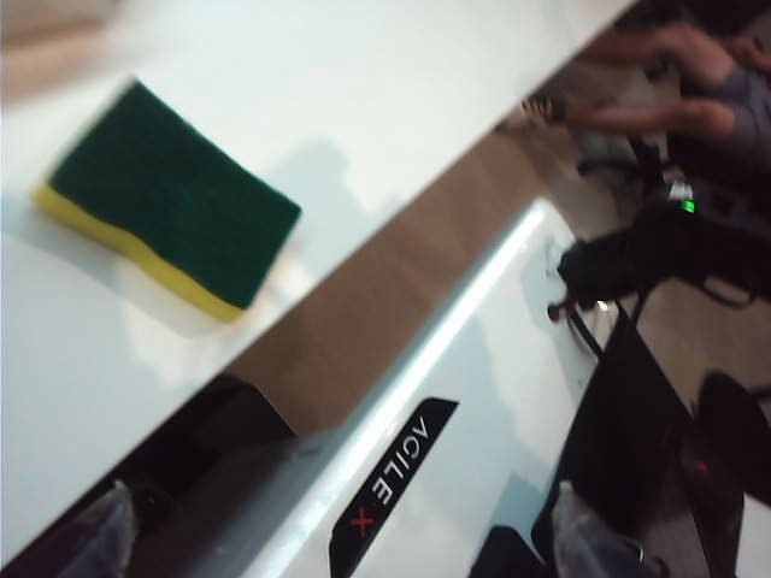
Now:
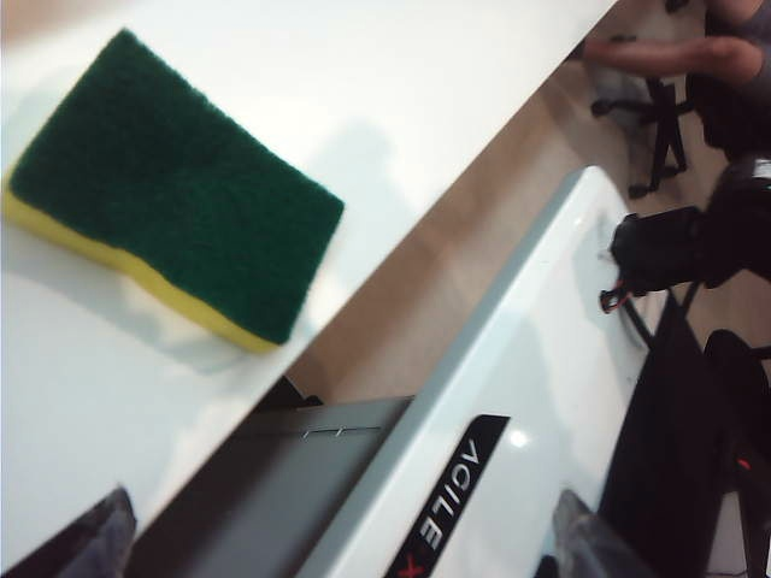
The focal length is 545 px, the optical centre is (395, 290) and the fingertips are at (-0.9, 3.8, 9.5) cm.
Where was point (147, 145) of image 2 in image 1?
[150, 160]
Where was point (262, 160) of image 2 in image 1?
[236, 174]
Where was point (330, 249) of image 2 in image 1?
[290, 243]
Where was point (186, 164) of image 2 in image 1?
[178, 175]
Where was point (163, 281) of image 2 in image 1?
[154, 255]
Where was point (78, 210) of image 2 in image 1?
[96, 199]
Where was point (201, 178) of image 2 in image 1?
[189, 185]
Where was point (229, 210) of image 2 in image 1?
[209, 208]
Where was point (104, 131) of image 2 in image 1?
[119, 149]
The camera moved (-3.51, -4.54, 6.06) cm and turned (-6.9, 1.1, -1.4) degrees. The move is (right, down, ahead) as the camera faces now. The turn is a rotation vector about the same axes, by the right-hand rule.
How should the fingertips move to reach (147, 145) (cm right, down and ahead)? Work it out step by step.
Same point in image 1: (150, 160)
Lens distortion: small
Corrected for the turn = (150, 160) rotated by (6.9, -1.1, 1.4) degrees = (132, 80)
Disparity in y = 80 - 145 = -65 px
Pixels from centre = 80 - 290 = -210 px
Depth = (focal length * move down - pixels from centre * move ahead) / disparity = (545 * (-4.54) - (-210) * 6.06) / (-65) = (-2474.3 - (-1272.6)) / (-65) = -1201.7 / (-65) = 18.5 cm
Right of the camera = (x - centre x) * depth / focal length = (147 - 395) * 18.5 / 545 = -8.4 cm
Down from the camera = (y - centre y) * depth / focal length = (145 - 290) * 18.5 / 545 = -4.9 cm
From the fingertips = (right, down, depth) - fingertips = (-8.4, -4.9, 18.5) - (-0.9, 3.8, 9.5) = (-7.5, -8.7, 9.0) cm
Between the fingers? no
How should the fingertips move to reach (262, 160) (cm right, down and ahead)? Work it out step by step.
Same point in image 1: (236, 174)
Lens distortion: small
Corrected for the turn = (236, 174) rotated by (6.9, -1.1, 1.4) degrees = (223, 98)
Disparity in y = 98 - 160 = -62 px
Pixels from centre = 98 - 290 = -192 px
Depth = (focal length * move down - pixels from centre * move ahead) / disparity = (545 * (-4.54) - (-192) * 6.06) / (-62) = (-2474.3 - (-1163.52)) / (-62) = -1310.78 / (-62) = 21.1 cm
Right of the camera = (x - centre x) * depth / focal length = (262 - 395) * 21.1 / 545 = -5.1 cm
Down from the camera = (y - centre y) * depth / focal length = (160 - 290) * 21.1 / 545 = -5.0 cm
From the fingertips = (right, down, depth) - fingertips = (-5.1, -5.0, 21.1) - (-0.9, 3.8, 9.5) = (-4.2, -8.8, 11.6) cm
Between the fingers? no
